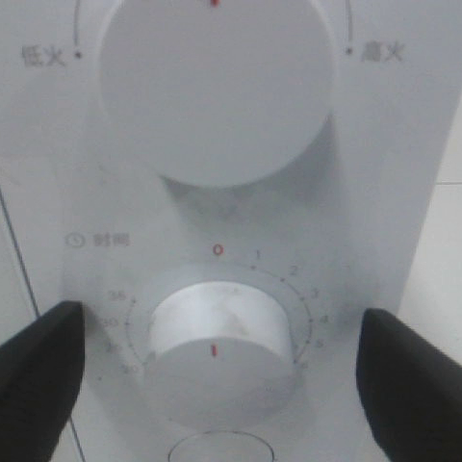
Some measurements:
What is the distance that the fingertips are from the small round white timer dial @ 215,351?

13 mm

